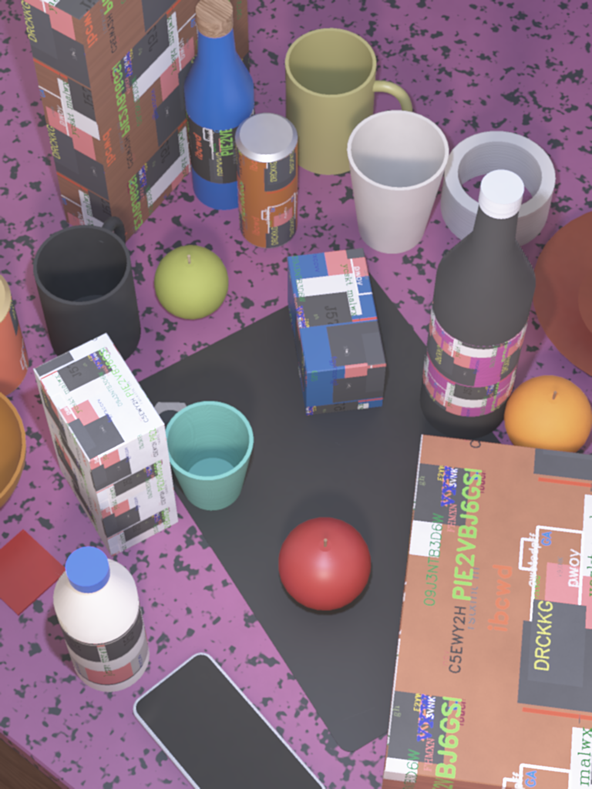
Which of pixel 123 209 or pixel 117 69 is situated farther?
pixel 123 209

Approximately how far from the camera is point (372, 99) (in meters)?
1.472

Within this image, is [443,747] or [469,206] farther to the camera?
[469,206]

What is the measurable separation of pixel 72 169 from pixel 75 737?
486mm

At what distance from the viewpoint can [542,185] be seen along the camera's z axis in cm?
145.6

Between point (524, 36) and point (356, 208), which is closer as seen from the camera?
point (356, 208)

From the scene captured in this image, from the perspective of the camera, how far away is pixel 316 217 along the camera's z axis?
1497 mm

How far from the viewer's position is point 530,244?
148.2 cm

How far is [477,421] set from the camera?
1.352 m

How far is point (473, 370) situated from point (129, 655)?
0.347 metres

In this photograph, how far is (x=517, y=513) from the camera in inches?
50.61

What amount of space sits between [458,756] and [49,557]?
1.217 feet

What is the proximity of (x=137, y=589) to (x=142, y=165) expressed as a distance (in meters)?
0.379

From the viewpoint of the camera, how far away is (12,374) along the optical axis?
1380 millimetres

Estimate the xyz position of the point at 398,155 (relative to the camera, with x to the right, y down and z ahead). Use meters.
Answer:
(0.092, -0.215, 1.456)

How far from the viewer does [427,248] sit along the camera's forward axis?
1480mm

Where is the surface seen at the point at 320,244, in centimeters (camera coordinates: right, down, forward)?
(2.2, -13.7, 148.2)
